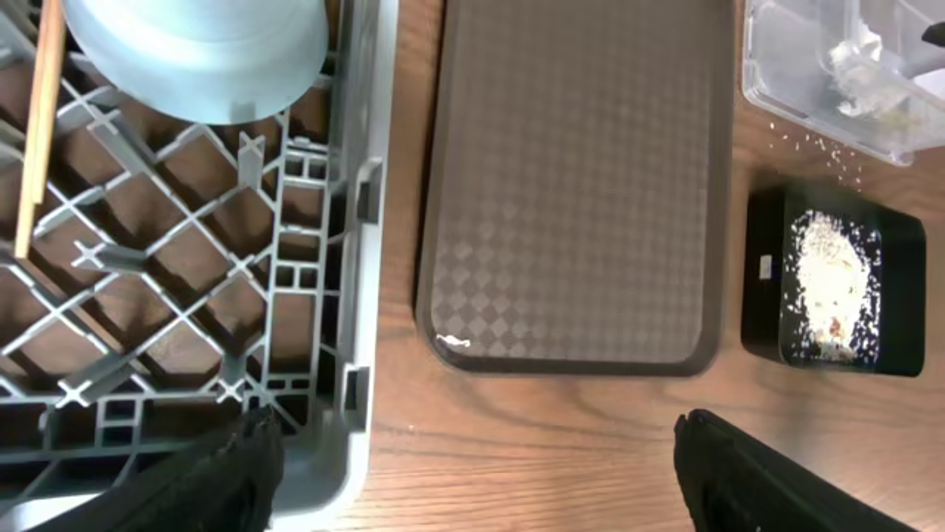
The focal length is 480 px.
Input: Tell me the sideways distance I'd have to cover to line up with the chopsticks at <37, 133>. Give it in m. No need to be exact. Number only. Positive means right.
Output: -0.21
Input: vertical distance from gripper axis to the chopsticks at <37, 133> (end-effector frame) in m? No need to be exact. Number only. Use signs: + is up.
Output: +0.03
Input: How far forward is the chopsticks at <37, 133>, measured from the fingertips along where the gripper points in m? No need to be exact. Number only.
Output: 0.16
